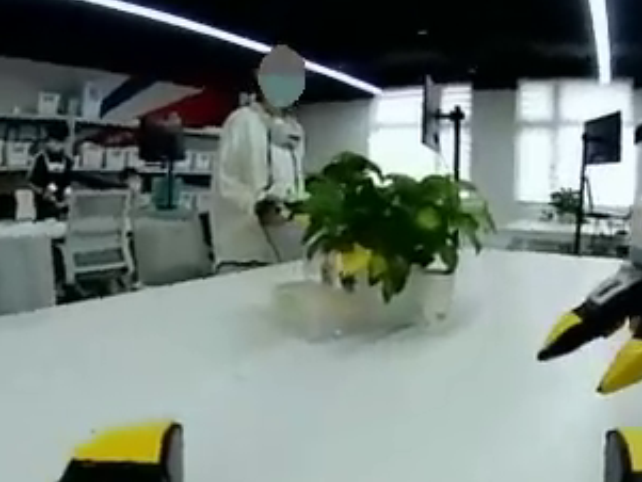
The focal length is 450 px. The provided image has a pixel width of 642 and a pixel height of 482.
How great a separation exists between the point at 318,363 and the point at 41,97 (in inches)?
211.62

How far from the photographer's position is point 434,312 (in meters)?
0.815

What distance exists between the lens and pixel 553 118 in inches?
202.06

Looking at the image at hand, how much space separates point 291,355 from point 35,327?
0.530 meters

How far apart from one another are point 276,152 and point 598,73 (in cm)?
498.8

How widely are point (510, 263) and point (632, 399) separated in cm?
116.5

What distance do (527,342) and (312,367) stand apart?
14.99 inches

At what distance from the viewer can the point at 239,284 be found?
1.217 metres

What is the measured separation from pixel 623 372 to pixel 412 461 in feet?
0.749

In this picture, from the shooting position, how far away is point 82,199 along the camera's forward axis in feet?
8.376

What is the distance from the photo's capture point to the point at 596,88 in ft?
15.627

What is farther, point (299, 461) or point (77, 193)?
point (77, 193)

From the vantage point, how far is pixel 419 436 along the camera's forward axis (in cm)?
45.2

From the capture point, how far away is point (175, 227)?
115.49 inches

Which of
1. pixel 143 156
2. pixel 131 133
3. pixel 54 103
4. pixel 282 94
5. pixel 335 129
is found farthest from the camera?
pixel 335 129

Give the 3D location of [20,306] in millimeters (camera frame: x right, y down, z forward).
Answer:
(-682, 148, 839)

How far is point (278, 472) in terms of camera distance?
1.285 feet

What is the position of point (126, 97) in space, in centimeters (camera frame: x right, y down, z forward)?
(-267.8, -186.1, 546.5)

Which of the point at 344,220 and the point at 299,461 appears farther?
the point at 344,220

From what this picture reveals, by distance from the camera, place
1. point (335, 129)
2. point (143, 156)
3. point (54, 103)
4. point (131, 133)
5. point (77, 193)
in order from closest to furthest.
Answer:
point (77, 193) < point (143, 156) < point (54, 103) < point (131, 133) < point (335, 129)

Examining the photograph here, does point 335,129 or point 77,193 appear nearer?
point 77,193

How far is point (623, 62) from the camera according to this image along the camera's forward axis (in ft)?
13.729

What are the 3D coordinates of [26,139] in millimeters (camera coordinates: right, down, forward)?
(-3516, -1101, 4373)
